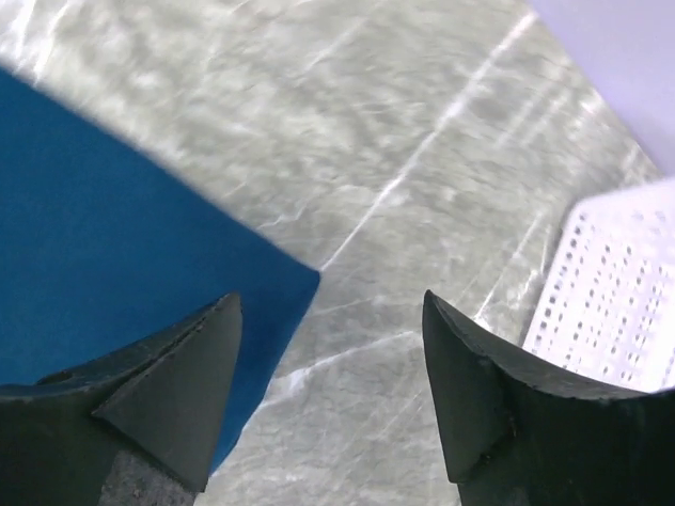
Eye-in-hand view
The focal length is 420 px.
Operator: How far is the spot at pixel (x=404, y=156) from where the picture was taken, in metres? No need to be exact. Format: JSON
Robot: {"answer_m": 0.24}
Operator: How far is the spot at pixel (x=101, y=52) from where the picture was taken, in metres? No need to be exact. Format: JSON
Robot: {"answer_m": 0.17}
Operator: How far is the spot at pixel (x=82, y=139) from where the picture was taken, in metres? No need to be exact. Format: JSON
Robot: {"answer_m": 0.17}
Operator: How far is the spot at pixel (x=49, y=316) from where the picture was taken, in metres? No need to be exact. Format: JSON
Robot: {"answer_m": 0.17}
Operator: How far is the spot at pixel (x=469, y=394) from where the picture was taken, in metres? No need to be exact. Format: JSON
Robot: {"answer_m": 0.09}
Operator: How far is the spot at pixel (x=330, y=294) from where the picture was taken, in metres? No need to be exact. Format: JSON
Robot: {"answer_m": 0.23}
